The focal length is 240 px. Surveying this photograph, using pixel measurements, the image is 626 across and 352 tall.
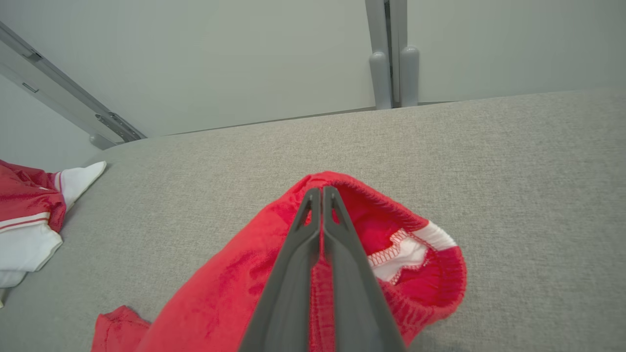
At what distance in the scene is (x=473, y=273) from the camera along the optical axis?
0.539ft

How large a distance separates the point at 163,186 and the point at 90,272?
12.7cm

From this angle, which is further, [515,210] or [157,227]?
[157,227]

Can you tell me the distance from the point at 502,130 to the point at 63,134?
1.097m

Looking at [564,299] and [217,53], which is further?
[217,53]

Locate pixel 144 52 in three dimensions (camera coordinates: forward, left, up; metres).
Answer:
(0.650, 0.467, 0.343)

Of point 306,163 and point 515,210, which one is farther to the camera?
point 306,163

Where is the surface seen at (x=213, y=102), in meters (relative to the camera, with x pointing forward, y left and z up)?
(0.773, 0.318, 0.235)

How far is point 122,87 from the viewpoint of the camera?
0.775m

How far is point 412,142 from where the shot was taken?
0.824 ft

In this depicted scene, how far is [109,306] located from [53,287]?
126 millimetres

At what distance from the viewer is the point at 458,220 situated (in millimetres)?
187

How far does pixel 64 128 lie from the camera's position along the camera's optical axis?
730 mm

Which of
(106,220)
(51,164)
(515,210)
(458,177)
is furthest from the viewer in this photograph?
(51,164)

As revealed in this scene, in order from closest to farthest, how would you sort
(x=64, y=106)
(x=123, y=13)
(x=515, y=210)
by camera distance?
1. (x=515, y=210)
2. (x=123, y=13)
3. (x=64, y=106)

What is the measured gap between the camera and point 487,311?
15.1cm

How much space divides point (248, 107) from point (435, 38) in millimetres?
540

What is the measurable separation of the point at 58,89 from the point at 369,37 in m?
0.992

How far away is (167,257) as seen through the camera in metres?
0.251

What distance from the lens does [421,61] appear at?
1.801 ft

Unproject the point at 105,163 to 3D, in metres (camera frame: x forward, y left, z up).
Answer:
(0.409, 0.360, 0.022)

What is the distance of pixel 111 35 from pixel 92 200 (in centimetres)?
52.4

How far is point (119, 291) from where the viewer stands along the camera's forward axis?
0.246 m
